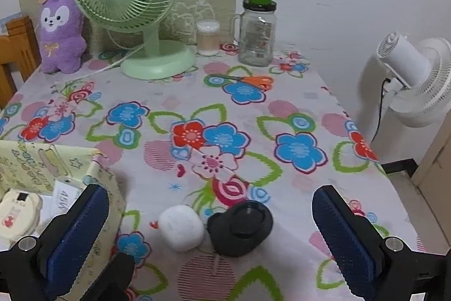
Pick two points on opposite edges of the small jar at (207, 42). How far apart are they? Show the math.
True size ≈ 8.4 cm
Endpoints: (207, 20), (208, 55)
Size in pixels = √((208 − 207)² + (55 − 20)²) = 35 px
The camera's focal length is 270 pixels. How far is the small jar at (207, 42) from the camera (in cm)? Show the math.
Distance = focal length × true size ÷ size in pixels = 270 × 8.4 ÷ 35 = 64.8 cm
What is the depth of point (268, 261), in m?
0.243
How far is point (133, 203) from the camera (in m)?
0.304
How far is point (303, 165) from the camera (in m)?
0.350
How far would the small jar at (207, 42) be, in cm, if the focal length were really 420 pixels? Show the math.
Distance = focal length × true size ÷ size in pixels = 420 × 8.4 ÷ 35 = 100.8 cm
